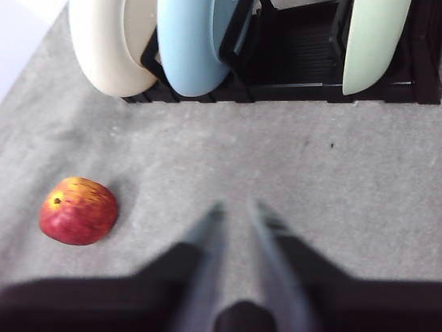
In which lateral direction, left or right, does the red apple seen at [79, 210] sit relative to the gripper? left
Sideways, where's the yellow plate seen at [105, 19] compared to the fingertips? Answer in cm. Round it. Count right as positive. -13
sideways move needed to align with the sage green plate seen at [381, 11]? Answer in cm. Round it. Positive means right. 8
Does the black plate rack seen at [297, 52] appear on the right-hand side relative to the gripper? Yes
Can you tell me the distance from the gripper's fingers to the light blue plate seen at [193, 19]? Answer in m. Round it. 0.19
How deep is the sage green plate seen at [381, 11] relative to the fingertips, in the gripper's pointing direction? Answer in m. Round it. 0.09
